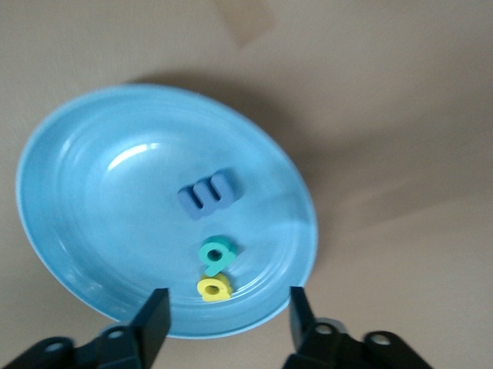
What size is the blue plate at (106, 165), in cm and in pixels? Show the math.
Real size ~ 19.1 cm
Edge pixels: (18, 166), (315, 253)
Size in pixels = sqrt((315 - 18)**2 + (253 - 166)**2) = 309 px
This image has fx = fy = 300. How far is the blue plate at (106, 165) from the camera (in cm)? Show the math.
Distance from the camera = focal length * real size / size in pixels = 300 * 19.1 / 309 = 18.5 cm
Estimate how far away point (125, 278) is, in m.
0.24
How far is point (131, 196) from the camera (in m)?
0.21
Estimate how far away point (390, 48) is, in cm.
15.6
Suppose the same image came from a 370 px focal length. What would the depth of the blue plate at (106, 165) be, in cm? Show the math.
Distance from the camera = focal length * real size / size in pixels = 370 * 19.1 / 309 = 22.9 cm
